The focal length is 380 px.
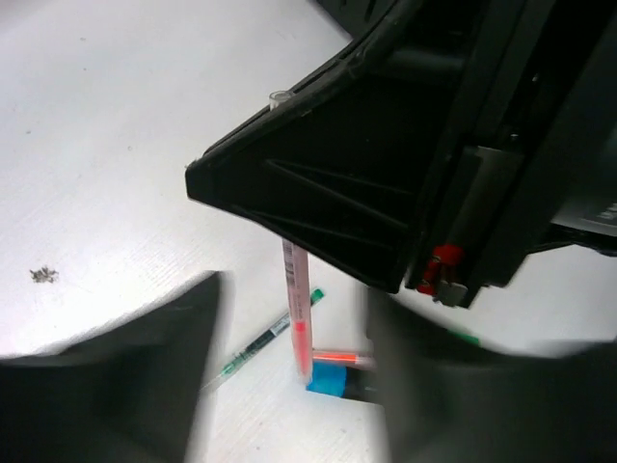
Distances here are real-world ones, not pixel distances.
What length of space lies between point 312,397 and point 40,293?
0.260 metres

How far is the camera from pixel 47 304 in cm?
32.9

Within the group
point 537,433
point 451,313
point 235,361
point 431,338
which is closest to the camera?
point 537,433

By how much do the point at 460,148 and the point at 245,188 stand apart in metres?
0.067

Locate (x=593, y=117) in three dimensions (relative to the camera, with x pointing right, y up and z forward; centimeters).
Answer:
(5.2, 2.2, 6.7)

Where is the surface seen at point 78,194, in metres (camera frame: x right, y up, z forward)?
(-0.213, 0.041, 0.352)

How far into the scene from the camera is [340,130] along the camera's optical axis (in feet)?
0.334

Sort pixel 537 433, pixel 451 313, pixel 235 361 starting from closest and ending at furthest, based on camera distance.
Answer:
pixel 537 433 → pixel 235 361 → pixel 451 313

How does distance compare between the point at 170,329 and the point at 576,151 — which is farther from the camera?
the point at 170,329

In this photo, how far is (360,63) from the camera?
0.083 metres

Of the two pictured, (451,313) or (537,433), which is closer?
(537,433)

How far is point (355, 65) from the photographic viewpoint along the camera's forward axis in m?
0.085

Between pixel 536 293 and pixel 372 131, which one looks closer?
pixel 372 131

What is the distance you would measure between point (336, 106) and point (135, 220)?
306mm

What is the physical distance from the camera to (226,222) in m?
0.362

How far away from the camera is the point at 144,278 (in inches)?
13.51

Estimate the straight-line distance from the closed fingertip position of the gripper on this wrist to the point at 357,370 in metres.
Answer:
0.223

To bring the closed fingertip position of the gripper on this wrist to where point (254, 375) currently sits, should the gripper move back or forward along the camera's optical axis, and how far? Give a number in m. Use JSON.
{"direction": "forward", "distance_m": 0.188}

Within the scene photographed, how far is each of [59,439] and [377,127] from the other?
9.6cm

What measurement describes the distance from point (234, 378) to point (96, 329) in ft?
0.881

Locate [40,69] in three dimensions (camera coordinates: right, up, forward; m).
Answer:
(-0.264, 0.167, 0.371)

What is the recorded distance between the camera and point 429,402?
95 mm

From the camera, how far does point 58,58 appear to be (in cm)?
37.6

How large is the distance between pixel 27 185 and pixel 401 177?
1.235 ft

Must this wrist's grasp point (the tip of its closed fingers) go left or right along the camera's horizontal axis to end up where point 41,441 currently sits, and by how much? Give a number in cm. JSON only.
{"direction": "left", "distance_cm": 4.0}

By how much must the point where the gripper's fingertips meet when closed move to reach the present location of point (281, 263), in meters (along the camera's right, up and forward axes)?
(-0.016, -0.008, 0.212)

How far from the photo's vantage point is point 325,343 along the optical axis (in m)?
0.350
